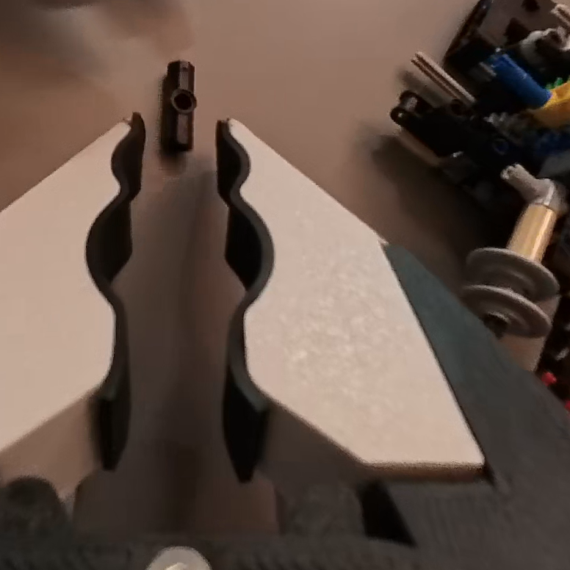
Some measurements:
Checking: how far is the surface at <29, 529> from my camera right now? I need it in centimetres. Close to 5.9 centimetres.
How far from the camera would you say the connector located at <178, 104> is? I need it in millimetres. Estimated at 150 millimetres.
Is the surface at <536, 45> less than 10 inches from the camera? Yes.
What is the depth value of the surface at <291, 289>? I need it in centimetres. I'd say 8.8 centimetres.
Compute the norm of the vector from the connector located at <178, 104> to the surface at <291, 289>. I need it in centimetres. 8.4 centimetres
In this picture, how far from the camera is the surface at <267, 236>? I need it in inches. It's about 3.8 inches away.
